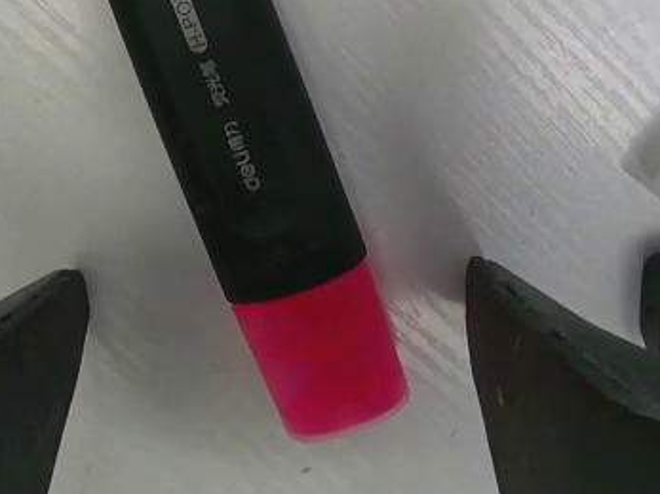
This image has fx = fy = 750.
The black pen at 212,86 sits 5 inches from the camera.
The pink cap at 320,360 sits 6 inches from the camera.
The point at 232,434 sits 7 inches from the camera.
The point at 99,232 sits 6 inches from the camera.
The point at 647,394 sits 3 inches from the camera.
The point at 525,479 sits 4 inches from the camera.
